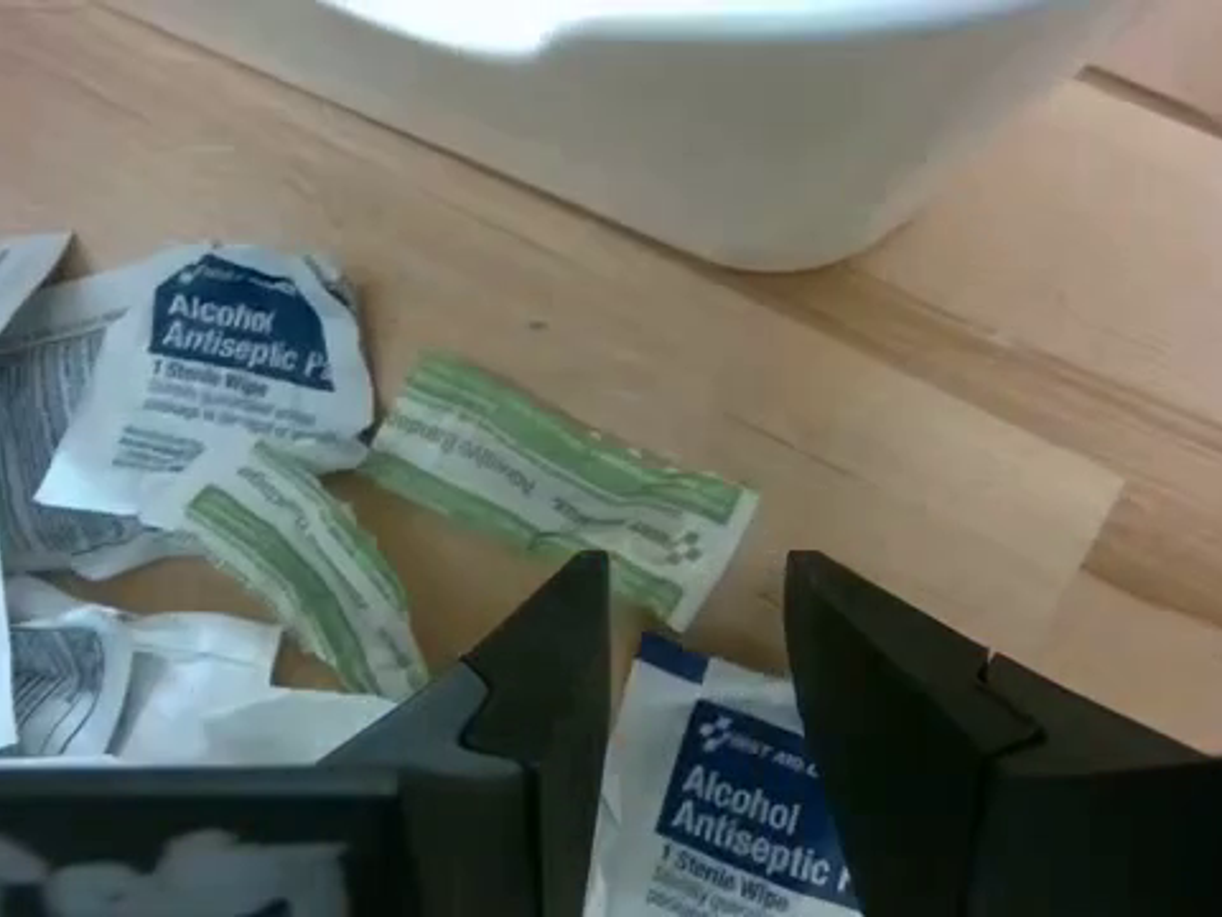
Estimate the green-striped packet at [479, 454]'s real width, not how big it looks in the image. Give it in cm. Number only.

1.9

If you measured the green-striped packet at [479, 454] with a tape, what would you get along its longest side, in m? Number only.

0.051

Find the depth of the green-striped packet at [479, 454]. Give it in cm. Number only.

11.7

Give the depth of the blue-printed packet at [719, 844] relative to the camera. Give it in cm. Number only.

10.9

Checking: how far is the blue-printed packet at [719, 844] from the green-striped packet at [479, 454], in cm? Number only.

6.2

